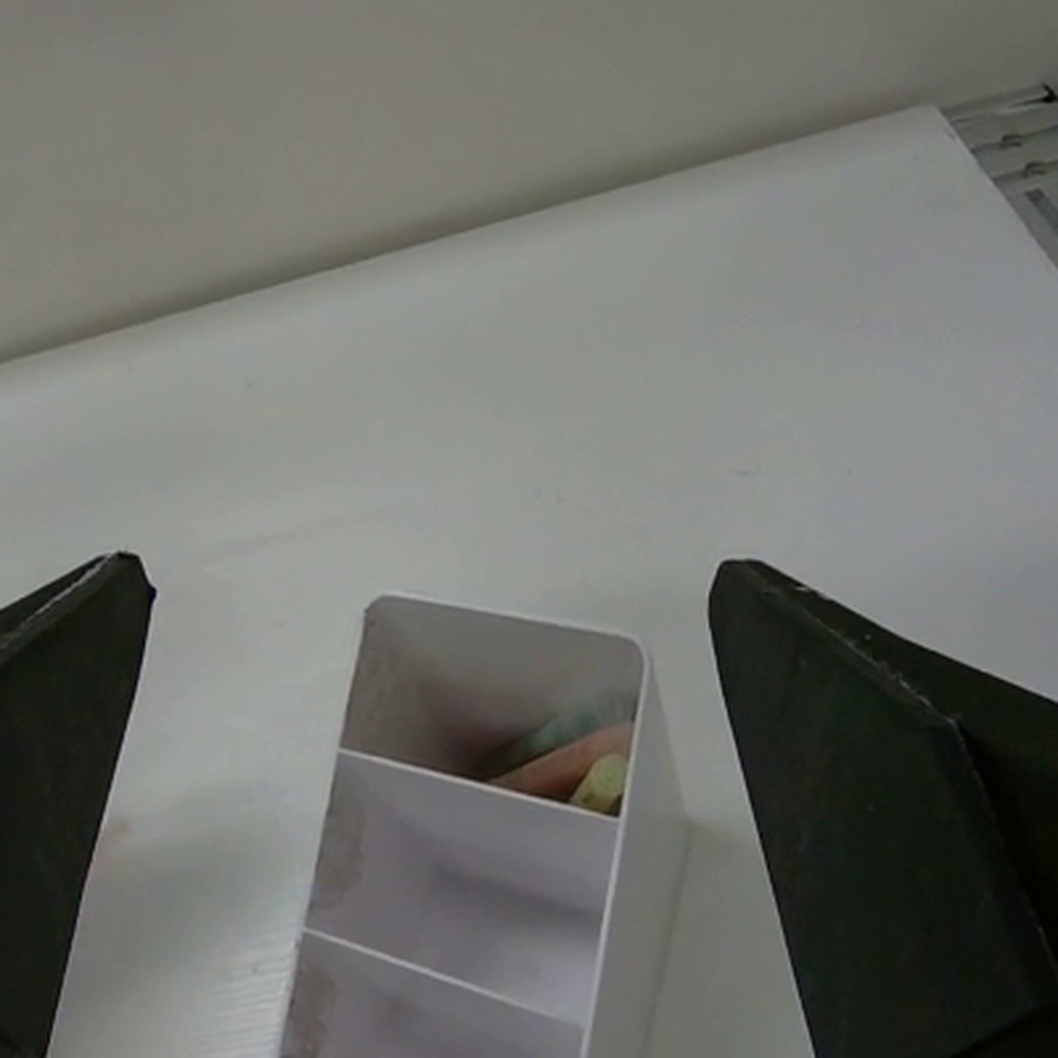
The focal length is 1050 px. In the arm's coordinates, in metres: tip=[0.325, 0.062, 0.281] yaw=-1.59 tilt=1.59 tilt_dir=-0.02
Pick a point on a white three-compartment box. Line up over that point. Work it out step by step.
White three-compartment box: at (644, 916)
Where the gripper would land: (671, 1033)
Gap right in the picture ≈ 0.002 m
Gap up in the picture ≈ 0.023 m
Picture right, in the arm's axes = (cos(yaw), sin(yaw)) = (cos(-1.59), sin(-1.59)) = (-0.019, -1.000)
Picture up, in the arm's axes = (-sin(yaw), cos(yaw)) = (1.000, -0.019)
Move = gap right · picture right + gap up · picture up = 0.002 · (-0.019, -1.000) + 0.023 · (1.000, -0.019) = (0.023, -0.002) m
Target = tip + move = (0.325, 0.062) + (0.023, -0.002) = (0.348, 0.060) m
Length of the move = √(0.023² + (-0.002)²) = 0.023 m
Lined up to begin with (within 0.02 m)? 0.023 ≥ 0.02, so no
